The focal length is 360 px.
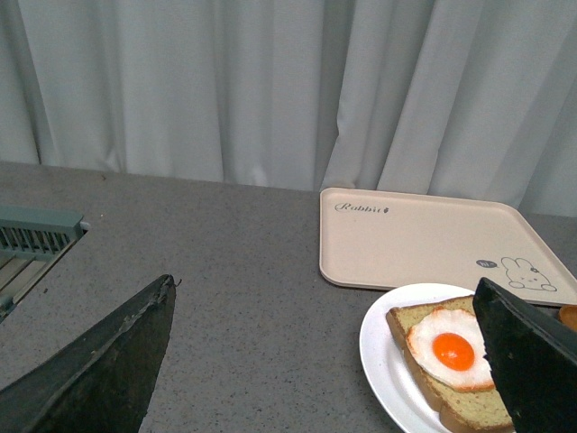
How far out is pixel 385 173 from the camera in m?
0.681

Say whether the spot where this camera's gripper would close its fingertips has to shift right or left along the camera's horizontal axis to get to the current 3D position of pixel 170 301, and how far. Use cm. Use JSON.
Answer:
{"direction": "left", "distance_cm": 4.2}

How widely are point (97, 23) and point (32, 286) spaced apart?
0.439 metres

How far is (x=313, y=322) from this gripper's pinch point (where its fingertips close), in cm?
35.5

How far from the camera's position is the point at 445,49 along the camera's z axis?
54.7 centimetres

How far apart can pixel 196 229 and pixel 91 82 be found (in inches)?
13.53

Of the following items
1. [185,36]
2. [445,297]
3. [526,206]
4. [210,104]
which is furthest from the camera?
[526,206]

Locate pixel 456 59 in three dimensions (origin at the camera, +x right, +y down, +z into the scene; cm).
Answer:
(26.3, -25.2, 55.7)

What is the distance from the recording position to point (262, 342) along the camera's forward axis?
0.410 metres

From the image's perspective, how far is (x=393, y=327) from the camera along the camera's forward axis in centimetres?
40.5

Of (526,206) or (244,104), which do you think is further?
(526,206)

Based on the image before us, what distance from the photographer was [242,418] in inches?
13.31

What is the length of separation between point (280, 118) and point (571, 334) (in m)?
0.605

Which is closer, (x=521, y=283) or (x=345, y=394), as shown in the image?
(x=345, y=394)

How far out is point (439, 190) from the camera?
700mm

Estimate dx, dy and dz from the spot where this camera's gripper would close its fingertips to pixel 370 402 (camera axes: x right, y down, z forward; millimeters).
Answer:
(73, 163, 256)

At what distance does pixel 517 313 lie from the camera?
3.22 inches

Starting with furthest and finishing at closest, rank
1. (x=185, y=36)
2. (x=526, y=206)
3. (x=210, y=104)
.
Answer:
(x=526, y=206) > (x=210, y=104) > (x=185, y=36)

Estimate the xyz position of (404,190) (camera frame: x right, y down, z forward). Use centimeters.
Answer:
(22.6, -6.0, 70.0)

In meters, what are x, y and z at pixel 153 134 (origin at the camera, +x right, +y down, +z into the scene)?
(-0.257, -0.166, 0.685)

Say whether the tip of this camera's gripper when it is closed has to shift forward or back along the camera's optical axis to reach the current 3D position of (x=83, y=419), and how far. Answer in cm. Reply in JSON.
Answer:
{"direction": "back", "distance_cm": 3.9}

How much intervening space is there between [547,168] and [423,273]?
14.18 inches

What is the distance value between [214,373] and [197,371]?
0.017m

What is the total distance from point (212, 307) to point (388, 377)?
0.724ft

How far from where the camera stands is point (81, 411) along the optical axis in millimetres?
62

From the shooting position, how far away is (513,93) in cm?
58.0
